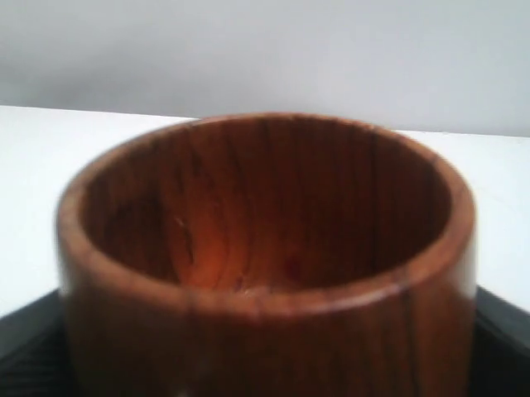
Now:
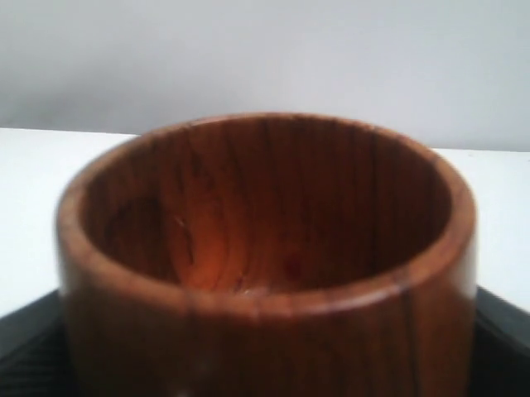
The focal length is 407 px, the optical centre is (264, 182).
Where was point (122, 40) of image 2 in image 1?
[146, 14]
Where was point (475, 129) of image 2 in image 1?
[528, 111]
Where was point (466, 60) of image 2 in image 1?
[521, 33]
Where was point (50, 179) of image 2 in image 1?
[67, 153]
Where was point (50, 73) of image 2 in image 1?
[74, 50]
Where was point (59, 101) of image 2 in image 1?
[81, 80]
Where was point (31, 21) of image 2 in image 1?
out of view
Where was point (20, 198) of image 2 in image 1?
[35, 170]
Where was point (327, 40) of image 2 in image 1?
[365, 12]
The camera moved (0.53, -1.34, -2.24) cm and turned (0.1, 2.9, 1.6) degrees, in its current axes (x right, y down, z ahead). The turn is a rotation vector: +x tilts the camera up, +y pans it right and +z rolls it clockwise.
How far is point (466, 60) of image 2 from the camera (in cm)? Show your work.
In image 1: (521, 33)
Lens distortion: small
With the camera's turn undone = (521, 33) rotated by (-0.1, -2.9, -1.6) degrees = (489, 32)
Shift in y = 32 - 60 = -28 px
Pixels from centre = 32 - 182 = -150 px
Depth = (focal length × move down - pixels from centre × move ahead) / shift = (407 × (-1.34) - (-150) × (-2.24)) / (-28) = (-545.38 - 336) / (-28) = -881.38 / (-28) = 31.5 cm
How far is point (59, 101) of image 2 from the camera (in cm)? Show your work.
In image 1: (81, 80)
Lens distortion: small
With the camera's turn undone = (81, 80) rotated by (-0.1, -2.9, -1.6) degrees = (53, 84)
Shift in y = 84 - 101 = -17 px
Pixels from centre = 84 - 182 = -98 px
Depth = (focal length × move down - pixels from centre × move ahead) / shift = (407 × (-1.34) - (-98) × (-2.24)) / (-17) = (-545.38 - 219.52) / (-17) = -764.9 / (-17) = 45.0 cm
